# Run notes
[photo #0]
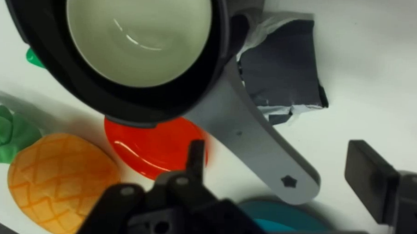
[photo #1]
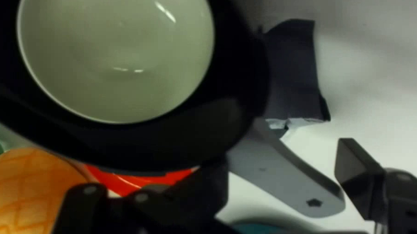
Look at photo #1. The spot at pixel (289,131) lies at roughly 20 centimetres from the camera.
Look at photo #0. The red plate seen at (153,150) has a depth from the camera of 30 centimetres.
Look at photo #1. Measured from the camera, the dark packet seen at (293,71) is 17 centimetres away.
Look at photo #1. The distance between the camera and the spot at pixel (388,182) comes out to 12 centimetres.
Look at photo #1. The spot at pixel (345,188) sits 15 centimetres from the camera.
